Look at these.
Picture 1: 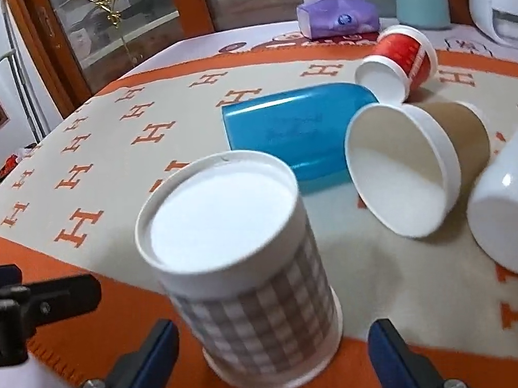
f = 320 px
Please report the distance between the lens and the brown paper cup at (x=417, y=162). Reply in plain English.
In this image, the depth of the brown paper cup at (x=417, y=162) is roughly 5.5 in.
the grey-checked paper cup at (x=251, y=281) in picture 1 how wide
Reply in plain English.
The true width of the grey-checked paper cup at (x=251, y=281) in picture 1 is 1.9 in.
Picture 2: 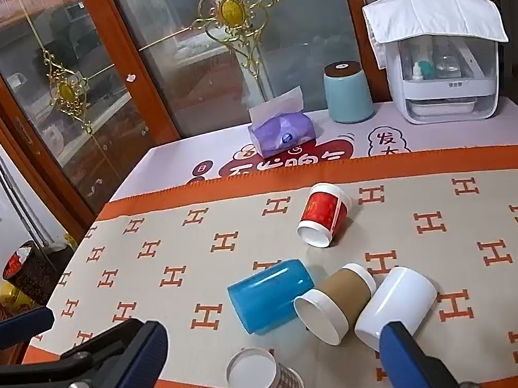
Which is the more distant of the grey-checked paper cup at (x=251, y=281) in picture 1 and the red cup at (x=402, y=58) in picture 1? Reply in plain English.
Comparing how far the grey-checked paper cup at (x=251, y=281) in picture 1 and the red cup at (x=402, y=58) in picture 1 are from the camera, the farther is the red cup.
